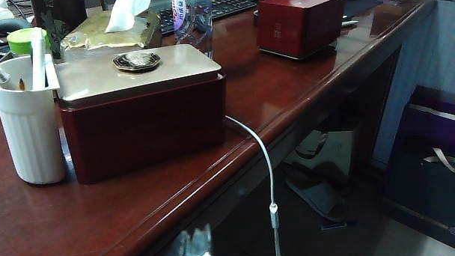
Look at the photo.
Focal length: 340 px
<question>How far left or right should I steer the arm to line up with the holder at pixel [27, 124] in centimetres? Digits only. Count right as positive.</question>
<answer>-15.8</answer>
<question>In the approach direction, what's the distance between the fingertips and the holder at pixel [27, 124] in centimetres? Digits only.</question>
<answer>17.5</answer>
